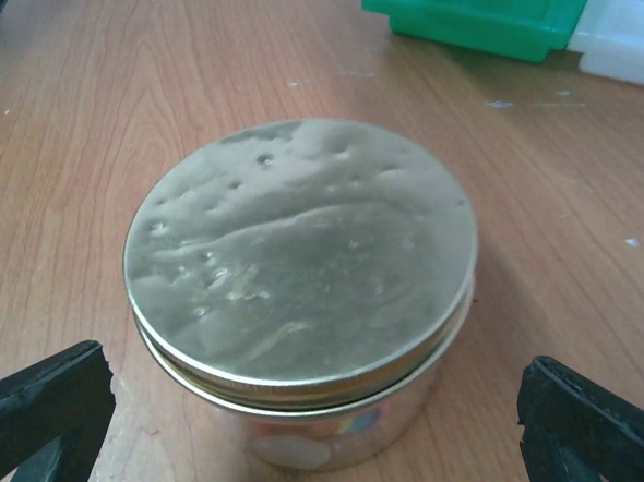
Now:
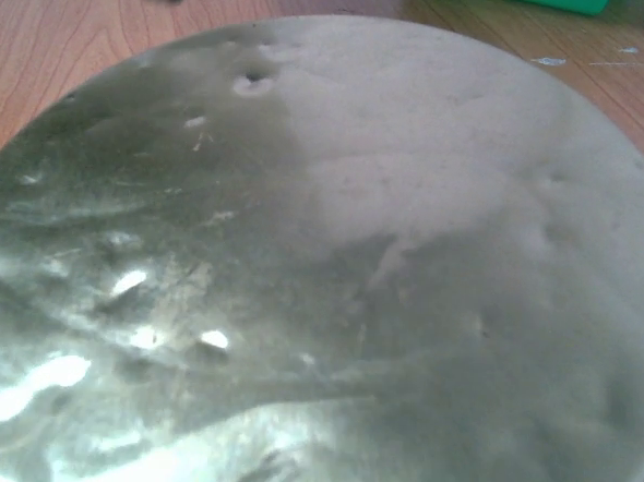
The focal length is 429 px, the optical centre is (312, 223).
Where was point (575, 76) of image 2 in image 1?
[519, 116]
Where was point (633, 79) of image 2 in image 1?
[564, 117]
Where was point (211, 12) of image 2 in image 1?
[231, 71]
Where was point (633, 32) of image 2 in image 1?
[569, 76]
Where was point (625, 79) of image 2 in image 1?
[558, 117]
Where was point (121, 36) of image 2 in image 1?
[162, 95]
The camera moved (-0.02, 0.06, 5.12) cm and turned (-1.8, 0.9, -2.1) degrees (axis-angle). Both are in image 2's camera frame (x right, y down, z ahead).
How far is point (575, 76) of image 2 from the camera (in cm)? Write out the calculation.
Same point in image 1: (519, 116)
Lens distortion: small
Corrected for the turn = (519, 116) rotated by (1.8, -0.9, 2.1) degrees = (516, 110)
Parallax in x = 516 - 575 = -59 px
Pixels from centre = 516 - 312 = 204 px
Depth = (focal length × move right - pixels from centre × move ahead) / parallax = (429 × (-0.02) - 204 × 5.12) / (-59) = (-8.58 - 1044.48) / (-59) = -1053.06 / (-59) = 17.8 cm
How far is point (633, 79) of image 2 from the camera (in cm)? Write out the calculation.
Same point in image 1: (564, 117)
Lens distortion: small
Corrected for the turn = (564, 117) rotated by (1.8, -0.9, 2.1) degrees = (561, 113)
Parallax in x = 561 - 633 = -72 px
Pixels from centre = 561 - 312 = 249 px
Depth = (focal length × move right - pixels from centre × move ahead) / parallax = (429 × (-0.02) - 249 × 5.12) / (-72) = (-8.58 - 1274.88) / (-72) = -1283.46 / (-72) = 17.8 cm
